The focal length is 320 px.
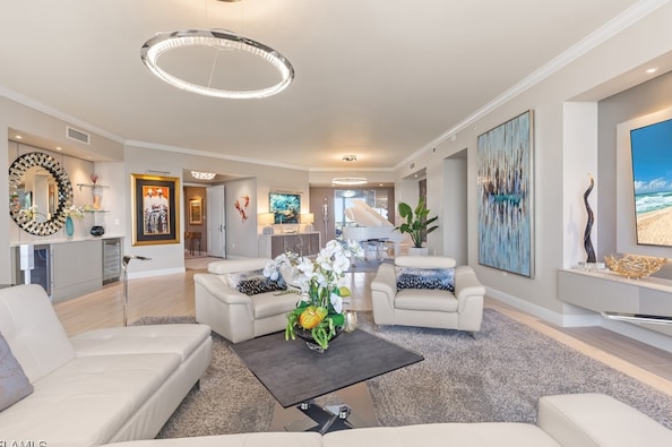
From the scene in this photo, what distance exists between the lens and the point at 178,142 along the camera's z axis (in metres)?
7.03

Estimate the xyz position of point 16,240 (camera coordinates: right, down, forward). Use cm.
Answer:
(-511, 27, 503)

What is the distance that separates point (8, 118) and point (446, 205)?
743cm

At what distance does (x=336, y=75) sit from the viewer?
149 inches

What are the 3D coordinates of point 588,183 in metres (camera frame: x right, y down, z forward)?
(2.87, -0.45, 3.68)

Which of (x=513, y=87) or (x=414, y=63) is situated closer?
(x=414, y=63)

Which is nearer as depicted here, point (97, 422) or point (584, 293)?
point (97, 422)

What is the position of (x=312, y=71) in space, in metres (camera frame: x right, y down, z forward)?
(-0.27, -1.77, 3.70)

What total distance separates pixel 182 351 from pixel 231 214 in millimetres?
8630

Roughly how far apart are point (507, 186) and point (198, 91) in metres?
4.09

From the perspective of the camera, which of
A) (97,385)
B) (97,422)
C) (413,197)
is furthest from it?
(413,197)

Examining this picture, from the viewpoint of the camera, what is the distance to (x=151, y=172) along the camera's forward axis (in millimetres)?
7230

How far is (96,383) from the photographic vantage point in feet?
5.24

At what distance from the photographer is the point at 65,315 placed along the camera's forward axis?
4.34 m

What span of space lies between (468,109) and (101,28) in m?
4.85

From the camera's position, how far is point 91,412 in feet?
4.46

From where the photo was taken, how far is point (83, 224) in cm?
640

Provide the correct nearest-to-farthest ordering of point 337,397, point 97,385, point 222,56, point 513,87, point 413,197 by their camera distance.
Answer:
point 97,385, point 337,397, point 222,56, point 513,87, point 413,197

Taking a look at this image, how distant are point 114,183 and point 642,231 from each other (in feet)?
28.3

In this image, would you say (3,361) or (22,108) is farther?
(22,108)

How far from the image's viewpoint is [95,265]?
19.5 ft

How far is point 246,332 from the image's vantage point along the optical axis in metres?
3.11

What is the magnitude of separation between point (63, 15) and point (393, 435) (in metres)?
3.84
